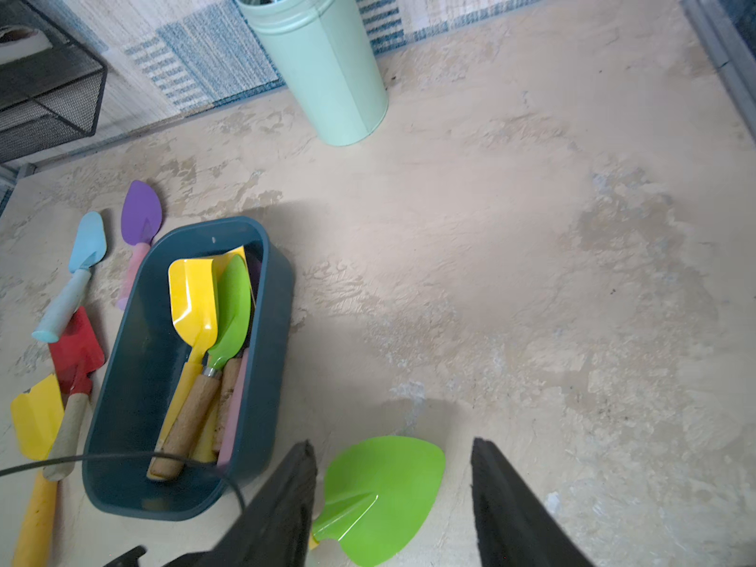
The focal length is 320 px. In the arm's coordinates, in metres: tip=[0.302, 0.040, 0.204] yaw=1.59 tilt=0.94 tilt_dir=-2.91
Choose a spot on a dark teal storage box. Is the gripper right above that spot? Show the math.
Dark teal storage box: at (148, 357)
Where the gripper would land: (454, 451)
Gap right in the image ≈ -0.315 m
Gap up in the image ≈ 0.079 m
Image right, in the arm's axes = (cos(yaw), sin(yaw)) = (cos(1.59), sin(1.59)) = (-0.019, 1.000)
Image up, in the arm's axes = (-sin(yaw), cos(yaw)) = (-1.000, -0.019)
Move = gap right * image right + gap up * image up = -0.315 * (-0.019, 1.000) + 0.079 * (-1.000, -0.019) = (-0.073, -0.317) m
New position = tip + move = (0.302, 0.040) + (-0.073, -0.317) = (0.229, -0.277) m
Length of the move = sqrt((-0.073)^2 + (-0.317)^2) = 0.325 m
Lined up (within 0.02 m)? 0.325 >= 0.02, so no
